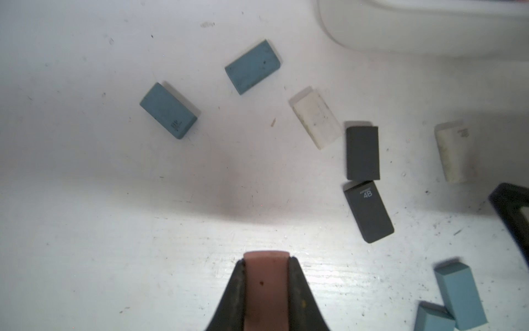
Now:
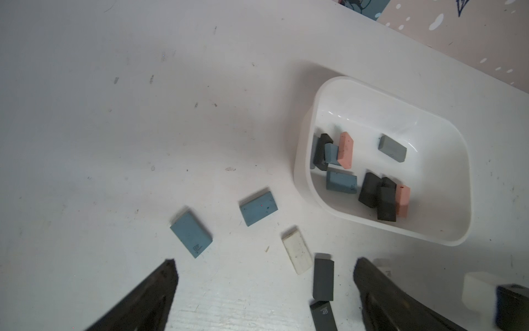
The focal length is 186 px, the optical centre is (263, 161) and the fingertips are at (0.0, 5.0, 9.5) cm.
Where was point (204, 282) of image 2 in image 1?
[195, 169]
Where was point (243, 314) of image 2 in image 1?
[250, 203]
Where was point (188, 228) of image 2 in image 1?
[161, 102]
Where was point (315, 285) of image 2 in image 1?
[349, 163]
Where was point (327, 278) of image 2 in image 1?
[368, 151]
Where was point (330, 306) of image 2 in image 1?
[376, 188]
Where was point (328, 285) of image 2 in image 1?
[370, 160]
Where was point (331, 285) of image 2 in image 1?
[375, 159]
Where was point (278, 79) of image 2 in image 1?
out of view
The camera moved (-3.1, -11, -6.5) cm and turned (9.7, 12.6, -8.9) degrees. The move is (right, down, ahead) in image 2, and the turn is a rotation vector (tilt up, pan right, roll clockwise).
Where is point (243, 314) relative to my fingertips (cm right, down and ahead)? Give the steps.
Match in image 1: (250, 203)
Lens distortion: small, but non-square pixels can throw off triangulation
Depth by eye ~ 21.6 cm
Right of the camera ~ -2.3 cm
Down from the camera ~ 16.6 cm
From the fingertips = (right, down, depth) - fingertips = (-2.3, 16.6, 21.6) - (0.0, 5.0, 9.5) = (-2.3, 11.6, 12.1) cm
Is that point where the fingertips would close? no
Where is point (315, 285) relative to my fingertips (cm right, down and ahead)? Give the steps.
Match in image 1: (349, 163)
Lens distortion: small, but non-square pixels can throw off triangulation
Depth by eye ~ 23.5 cm
Right of the camera ~ 6.6 cm
Down from the camera ~ 14.6 cm
From the fingertips = (right, down, depth) - fingertips = (6.6, 14.6, 23.5) - (0.0, 5.0, 9.5) = (6.6, 9.6, 14.0) cm
Is that point where the fingertips would close? no
